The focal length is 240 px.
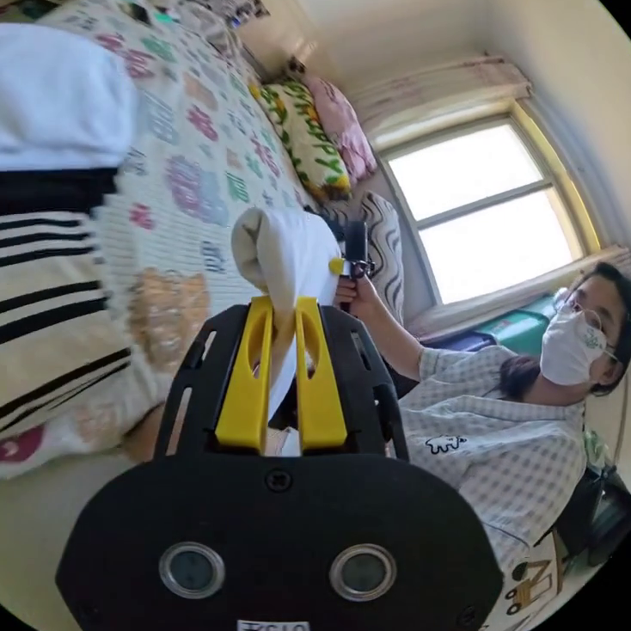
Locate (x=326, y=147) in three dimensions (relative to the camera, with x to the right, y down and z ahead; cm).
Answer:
(9.2, -103.6, 127.3)

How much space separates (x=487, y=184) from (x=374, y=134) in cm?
106.6

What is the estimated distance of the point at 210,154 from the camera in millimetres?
495

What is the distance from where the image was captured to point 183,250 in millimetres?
368

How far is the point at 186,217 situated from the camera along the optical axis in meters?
0.389

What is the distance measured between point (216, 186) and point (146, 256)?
30.4 cm

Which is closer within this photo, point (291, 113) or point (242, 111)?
point (242, 111)

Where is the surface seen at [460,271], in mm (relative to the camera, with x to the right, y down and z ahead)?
(1152, -321, 1708)

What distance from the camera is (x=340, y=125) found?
125.6 cm

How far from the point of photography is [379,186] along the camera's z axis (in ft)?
5.459

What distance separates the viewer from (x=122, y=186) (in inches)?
10.11

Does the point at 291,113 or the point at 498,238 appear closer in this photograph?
the point at 291,113

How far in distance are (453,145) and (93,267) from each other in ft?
8.509

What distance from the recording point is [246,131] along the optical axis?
75.1cm

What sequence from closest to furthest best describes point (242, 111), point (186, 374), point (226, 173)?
point (186, 374), point (226, 173), point (242, 111)

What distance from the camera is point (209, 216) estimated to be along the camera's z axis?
0.451m

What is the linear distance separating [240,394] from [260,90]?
1661mm

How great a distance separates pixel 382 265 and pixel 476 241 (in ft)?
3.584

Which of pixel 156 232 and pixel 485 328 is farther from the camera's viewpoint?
pixel 485 328

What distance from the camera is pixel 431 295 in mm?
1615

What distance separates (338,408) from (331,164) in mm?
1529

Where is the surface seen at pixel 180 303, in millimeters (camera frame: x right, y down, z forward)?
(-213, -17, 345)

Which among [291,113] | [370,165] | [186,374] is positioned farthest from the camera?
[370,165]
